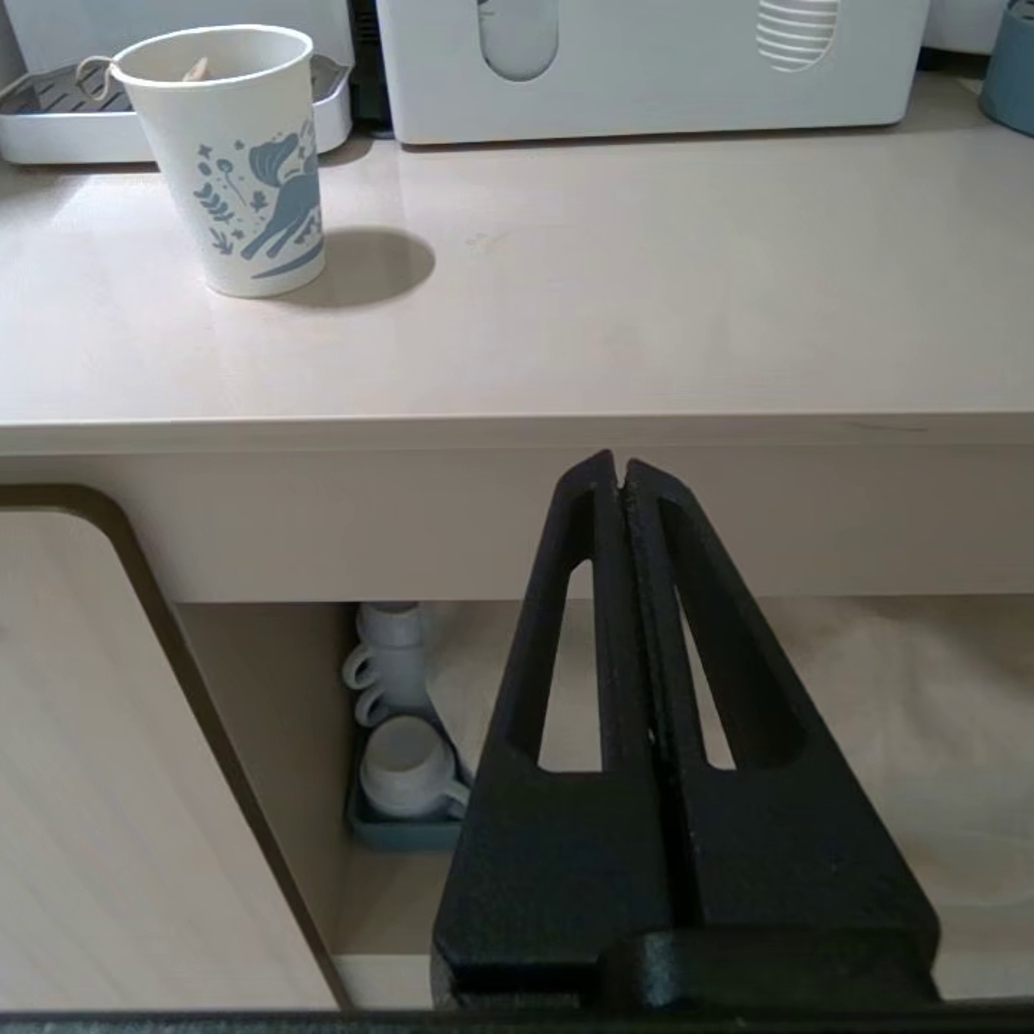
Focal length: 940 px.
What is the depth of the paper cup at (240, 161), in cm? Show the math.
Real span ≈ 6.0 cm
Edges: (158, 166), (317, 157)
Span in pixels = sqrt((317 - 158)^2 + (166 - 157)^2) = 159 px
Depth = focal length * real span / span in pixels = 940 * 6.0 / 159 = 35.5 cm
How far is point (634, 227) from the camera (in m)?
0.441
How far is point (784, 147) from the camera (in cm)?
50.7
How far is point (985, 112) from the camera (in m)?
0.536
